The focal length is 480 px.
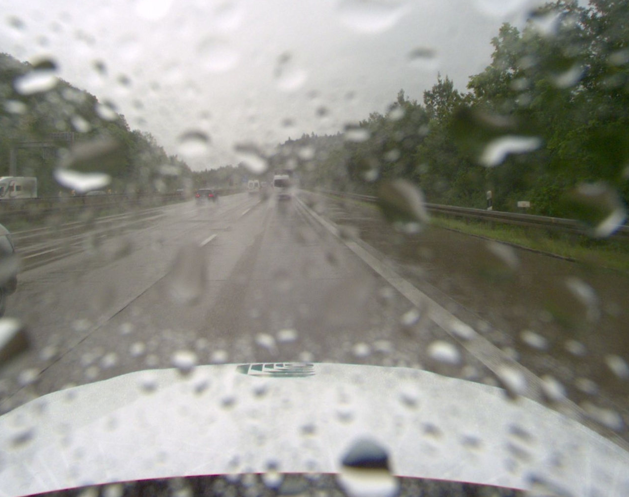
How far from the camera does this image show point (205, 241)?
43.8 ft

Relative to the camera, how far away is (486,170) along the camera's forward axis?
80.1 feet

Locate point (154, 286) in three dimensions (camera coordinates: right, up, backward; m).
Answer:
(-2.47, -0.56, -7.26)

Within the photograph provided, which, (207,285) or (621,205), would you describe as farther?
(621,205)

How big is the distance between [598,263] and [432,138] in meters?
24.0

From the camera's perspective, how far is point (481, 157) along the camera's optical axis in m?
25.4

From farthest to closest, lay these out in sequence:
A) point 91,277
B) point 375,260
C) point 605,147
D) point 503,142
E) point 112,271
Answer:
point 503,142
point 605,147
point 375,260
point 112,271
point 91,277

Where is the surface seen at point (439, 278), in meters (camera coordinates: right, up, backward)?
(1.91, -0.42, -7.90)

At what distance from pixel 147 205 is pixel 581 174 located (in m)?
29.9

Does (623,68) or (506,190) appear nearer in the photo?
(623,68)

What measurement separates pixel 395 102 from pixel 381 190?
10.3 m

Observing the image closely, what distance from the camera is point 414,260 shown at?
387 inches

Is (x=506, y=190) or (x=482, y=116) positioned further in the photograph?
(x=482, y=116)

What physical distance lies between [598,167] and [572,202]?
1.34 m

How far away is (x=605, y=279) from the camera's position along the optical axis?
7.87 meters

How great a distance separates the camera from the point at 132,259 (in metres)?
10.0

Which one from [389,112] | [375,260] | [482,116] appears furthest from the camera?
[389,112]

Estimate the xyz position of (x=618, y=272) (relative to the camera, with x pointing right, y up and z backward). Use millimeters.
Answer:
(4815, -311, -8349)

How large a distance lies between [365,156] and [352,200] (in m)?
20.5

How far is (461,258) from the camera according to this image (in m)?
10.0

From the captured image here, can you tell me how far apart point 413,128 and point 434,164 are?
5.45 metres

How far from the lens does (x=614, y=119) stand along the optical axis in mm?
18414

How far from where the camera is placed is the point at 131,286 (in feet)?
24.2
